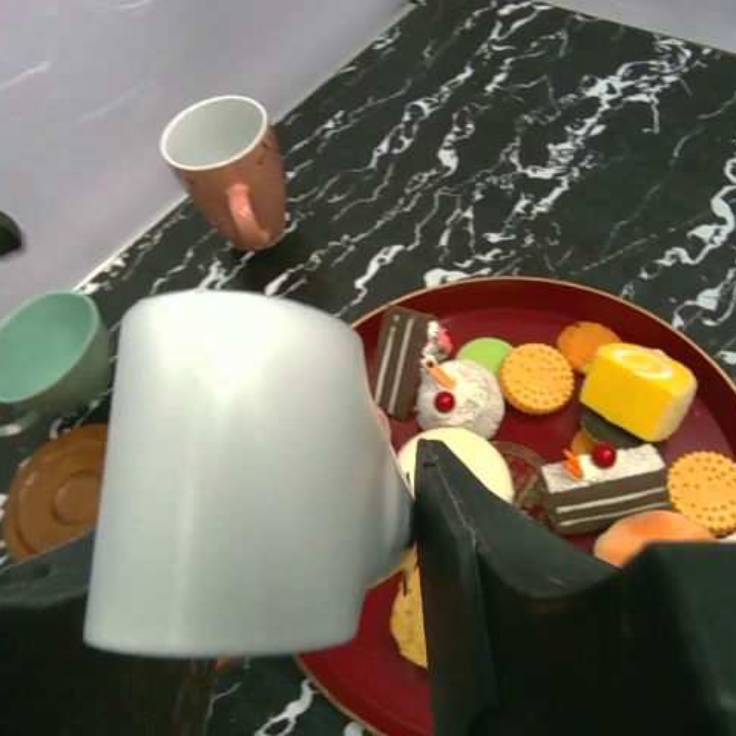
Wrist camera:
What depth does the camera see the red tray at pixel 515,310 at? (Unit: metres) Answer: From where the picture was taken, the red tray at pixel 515,310 is about 0.472 metres away.
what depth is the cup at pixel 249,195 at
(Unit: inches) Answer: The cup at pixel 249,195 sits 19.4 inches from the camera.
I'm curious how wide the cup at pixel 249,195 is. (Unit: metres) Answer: From the image, the width of the cup at pixel 249,195 is estimated at 0.074 metres.
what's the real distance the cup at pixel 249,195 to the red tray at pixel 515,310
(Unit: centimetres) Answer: Measured in 3D, the distance from the cup at pixel 249,195 to the red tray at pixel 515,310 is 21.3 centimetres.
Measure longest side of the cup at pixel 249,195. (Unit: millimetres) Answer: Along its longest axis, the cup at pixel 249,195 measures 118 millimetres.
